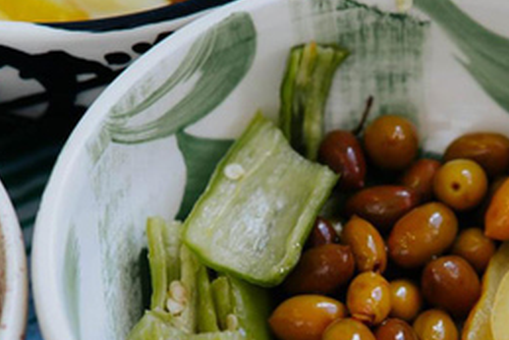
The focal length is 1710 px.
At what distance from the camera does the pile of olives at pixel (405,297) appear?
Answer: 42.3 cm
